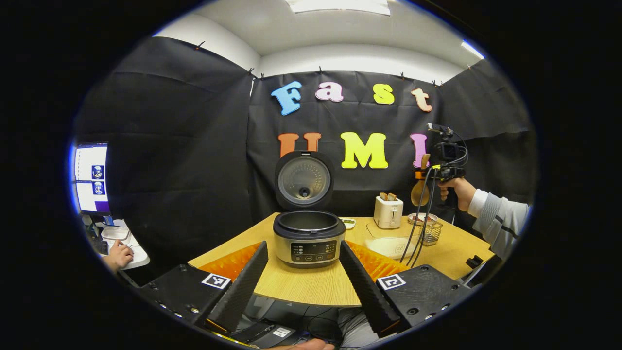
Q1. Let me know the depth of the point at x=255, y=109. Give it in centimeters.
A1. 115.7

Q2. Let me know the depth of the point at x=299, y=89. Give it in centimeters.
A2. 114.7

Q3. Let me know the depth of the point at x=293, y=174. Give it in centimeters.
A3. 56.6

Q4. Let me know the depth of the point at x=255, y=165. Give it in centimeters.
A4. 114.7

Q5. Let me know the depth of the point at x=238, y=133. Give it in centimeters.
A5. 105.9

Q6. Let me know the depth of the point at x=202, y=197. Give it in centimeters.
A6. 81.6

